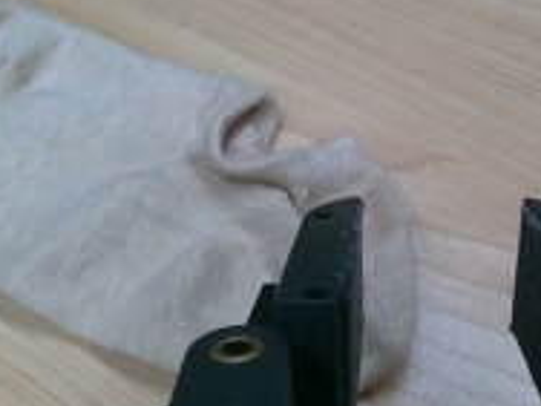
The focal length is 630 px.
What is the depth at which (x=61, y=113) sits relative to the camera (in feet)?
0.63

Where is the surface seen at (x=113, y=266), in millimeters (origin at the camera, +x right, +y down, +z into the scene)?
(-36, 15, 159)

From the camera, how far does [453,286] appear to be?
5.73 inches

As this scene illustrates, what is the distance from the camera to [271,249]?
0.16 meters

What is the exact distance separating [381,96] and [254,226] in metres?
0.06

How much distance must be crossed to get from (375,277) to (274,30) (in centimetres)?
9.9

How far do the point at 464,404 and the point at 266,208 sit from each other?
69mm

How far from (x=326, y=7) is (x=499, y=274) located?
0.11 metres

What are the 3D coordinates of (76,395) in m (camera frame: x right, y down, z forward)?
(-0.040, 0.041, 0.141)

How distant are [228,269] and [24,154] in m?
0.07

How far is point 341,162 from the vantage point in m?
0.16

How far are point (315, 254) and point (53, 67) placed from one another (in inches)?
5.82

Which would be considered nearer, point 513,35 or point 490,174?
point 490,174

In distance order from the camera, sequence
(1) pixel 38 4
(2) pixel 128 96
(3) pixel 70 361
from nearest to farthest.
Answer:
1. (3) pixel 70 361
2. (2) pixel 128 96
3. (1) pixel 38 4

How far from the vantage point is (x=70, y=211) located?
0.560 ft

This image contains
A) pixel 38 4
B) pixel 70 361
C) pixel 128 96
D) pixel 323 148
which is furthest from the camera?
pixel 38 4

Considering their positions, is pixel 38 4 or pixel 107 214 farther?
pixel 38 4

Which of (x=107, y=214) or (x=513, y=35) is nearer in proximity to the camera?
(x=107, y=214)

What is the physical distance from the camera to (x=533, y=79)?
0.19m

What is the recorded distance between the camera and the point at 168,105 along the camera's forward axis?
19.2 centimetres

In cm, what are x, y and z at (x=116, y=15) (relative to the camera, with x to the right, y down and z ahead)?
(-4.8, -6.1, 21.9)

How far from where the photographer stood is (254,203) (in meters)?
0.17

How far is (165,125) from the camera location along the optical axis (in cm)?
18.6
